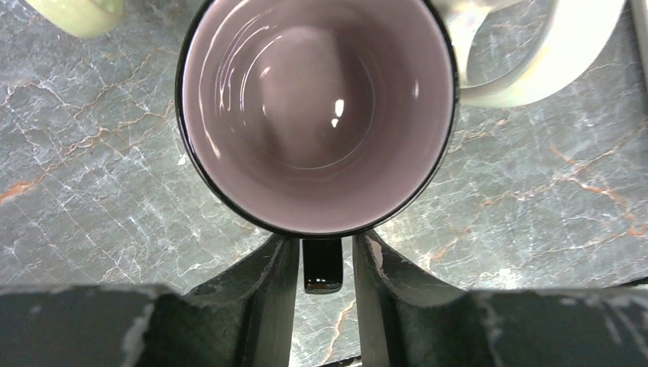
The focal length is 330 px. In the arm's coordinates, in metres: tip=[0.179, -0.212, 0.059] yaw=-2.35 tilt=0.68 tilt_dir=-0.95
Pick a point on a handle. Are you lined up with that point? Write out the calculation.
Handle: pixel (320, 250)
Where the gripper would land if it went straight down: (324, 225)
Offset right in the picture ≈ -0.004 m
Offset up in the picture ≈ -0.001 m
Picture right, in the arm's axes = (cos(yaw), sin(yaw)) = (cos(-2.35), sin(-2.35)) = (-0.703, -0.711)
Picture up, in the arm's axes = (-sin(yaw), cos(yaw)) = (0.711, -0.703)
Move = offset right * picture right + offset up * picture up = -0.004 * (-0.703, -0.711) + (-0.001) * (0.711, -0.703) = (0.002, 0.004) m
Target = tip + move = (0.179, -0.212) + (0.002, 0.004) = (0.181, -0.208) m
Distance to move = sqrt(0.002^2 + 0.004^2) = 0.004 m
Lined up (within 0.02 m)? 0.004 < 0.02, so yes
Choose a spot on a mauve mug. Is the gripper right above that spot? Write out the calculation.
Mauve mug: pixel (315, 83)
Where the gripper would land if it went straight down: (324, 225)
Offset right in the picture ≈ -0.002 m
Offset up in the picture ≈ 0.062 m
Picture right, in the arm's axes = (cos(yaw), sin(yaw)) = (cos(-2.35), sin(-2.35)) = (-0.703, -0.711)
Picture up, in the arm's axes = (-sin(yaw), cos(yaw)) = (0.711, -0.703)
Move = offset right * picture right + offset up * picture up = -0.002 * (-0.703, -0.711) + 0.062 * (0.711, -0.703) = (0.045, -0.042) m
Target = tip + move = (0.179, -0.212) + (0.045, -0.042) = (0.224, -0.254) m
Distance to move = sqrt(0.045^2 + (-0.042)^2) = 0.062 m
Lined up (within 0.02 m)? 0.062 >= 0.02, so no
